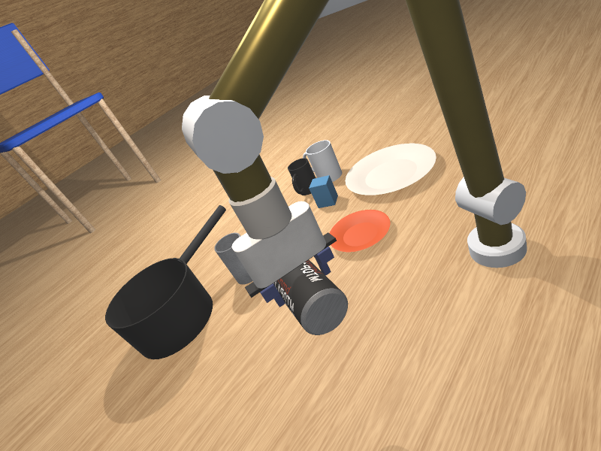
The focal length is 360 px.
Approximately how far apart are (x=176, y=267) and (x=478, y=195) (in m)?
0.677

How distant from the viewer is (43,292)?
1323 millimetres

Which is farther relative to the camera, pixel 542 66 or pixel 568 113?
pixel 542 66

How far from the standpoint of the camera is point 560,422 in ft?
1.378

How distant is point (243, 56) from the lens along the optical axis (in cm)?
34.4

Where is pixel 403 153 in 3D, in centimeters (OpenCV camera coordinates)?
(29.1, -20.2, 102.6)

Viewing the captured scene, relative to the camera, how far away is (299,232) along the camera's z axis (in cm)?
44.1

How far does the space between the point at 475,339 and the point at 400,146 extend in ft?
2.116

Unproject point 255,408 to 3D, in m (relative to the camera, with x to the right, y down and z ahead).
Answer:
(-0.074, 0.299, 0.596)

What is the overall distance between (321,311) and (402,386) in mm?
197

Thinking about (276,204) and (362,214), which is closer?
(276,204)

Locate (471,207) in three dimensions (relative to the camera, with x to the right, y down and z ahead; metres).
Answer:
(0.272, -0.029, 0.579)

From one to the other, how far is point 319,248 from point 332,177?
644 mm

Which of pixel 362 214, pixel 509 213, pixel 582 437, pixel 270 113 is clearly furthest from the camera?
pixel 270 113

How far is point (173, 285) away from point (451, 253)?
65.8 centimetres

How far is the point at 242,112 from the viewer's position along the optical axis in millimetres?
342

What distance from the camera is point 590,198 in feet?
2.139

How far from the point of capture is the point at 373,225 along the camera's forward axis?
0.839m

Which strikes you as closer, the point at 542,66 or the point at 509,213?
the point at 509,213

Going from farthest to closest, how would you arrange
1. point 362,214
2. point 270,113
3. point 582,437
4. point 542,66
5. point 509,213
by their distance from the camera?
point 270,113 → point 542,66 → point 362,214 → point 509,213 → point 582,437

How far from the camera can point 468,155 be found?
513 millimetres

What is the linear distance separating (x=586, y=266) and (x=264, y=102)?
0.543 m

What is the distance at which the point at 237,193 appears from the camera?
38.8 centimetres
